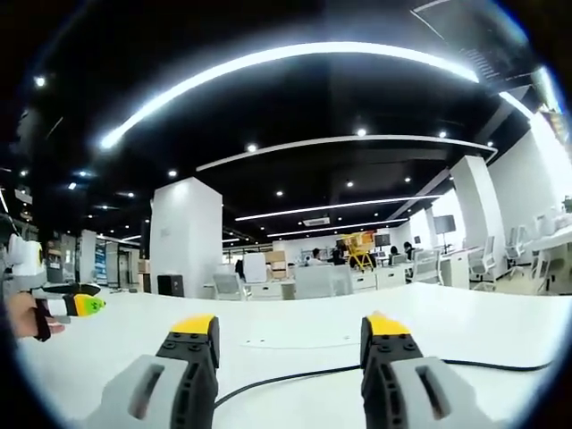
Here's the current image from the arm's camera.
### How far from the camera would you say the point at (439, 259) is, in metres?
I'd say 1.91 metres.

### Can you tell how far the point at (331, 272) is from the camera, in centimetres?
Its depth is about 145 centimetres.

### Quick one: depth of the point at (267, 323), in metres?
The camera is 0.55 metres from the point at (267, 323).

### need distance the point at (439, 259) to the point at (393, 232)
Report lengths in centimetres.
Around 414 centimetres.

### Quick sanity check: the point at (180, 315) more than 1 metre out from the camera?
No

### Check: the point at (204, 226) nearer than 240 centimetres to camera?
No

